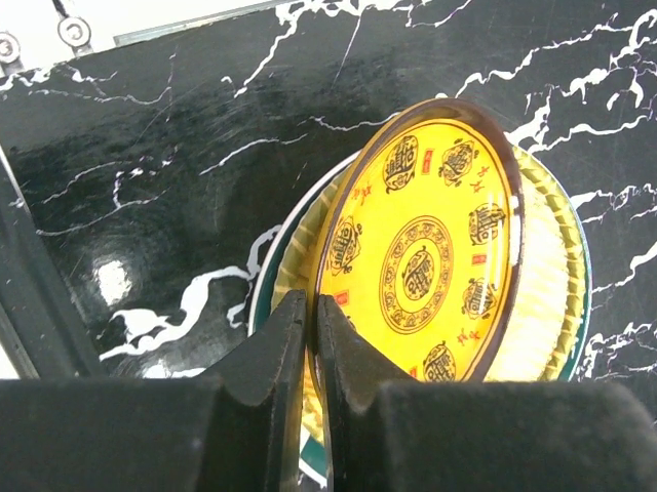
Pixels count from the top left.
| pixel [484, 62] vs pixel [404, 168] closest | Pixel [404, 168] |
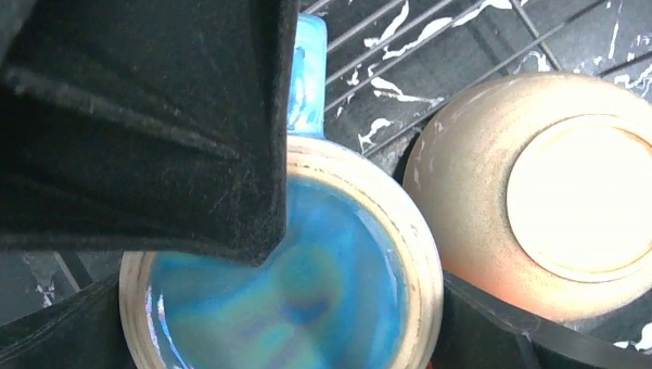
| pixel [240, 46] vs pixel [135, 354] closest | Pixel [240, 46] |
